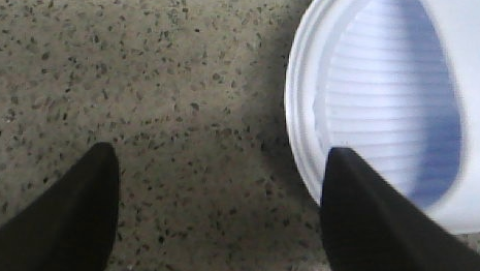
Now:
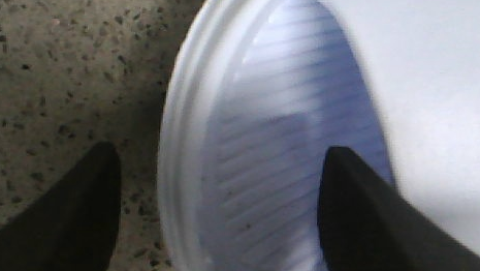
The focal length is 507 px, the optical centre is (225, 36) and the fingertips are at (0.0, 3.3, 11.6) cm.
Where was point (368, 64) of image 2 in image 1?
[442, 27]
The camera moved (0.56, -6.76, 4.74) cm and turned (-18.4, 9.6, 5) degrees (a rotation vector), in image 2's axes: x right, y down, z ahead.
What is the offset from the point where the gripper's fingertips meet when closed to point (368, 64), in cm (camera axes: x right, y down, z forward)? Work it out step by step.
Match in image 1: (442, 27)
Lens distortion: small
Corrected for the turn = (442, 27) rotated by (18.4, -9.6, -5) degrees = (348, -153)
Shift in y = -153 - 64 = -217 px
Pixels from centre = -153 - 36 = -189 px
Depth = (focal length * move down - pixels from centre * move ahead) / shift = (507 * (-6.76) - (-189) * 4.74) / (-217) = (-3427.32 - (-895.86)) / (-217) = -2531.46 / (-217) = 11.7 cm
Right of the camera = (x - centre x) * depth / focal length = (368 - 225) * 11.7 / 507 = 3.3 cm
Down from the camera = (y - centre y) * depth / focal length = (64 - 36) * 11.7 / 507 = 0.6 cm
From the fingertips = (right, down, depth) - fingertips = (3.3, 0.6, 11.7) - (0.0, 3.3, 11.6) = (3.3, -2.7, 0.1) cm
Is that point where the fingertips would close? no
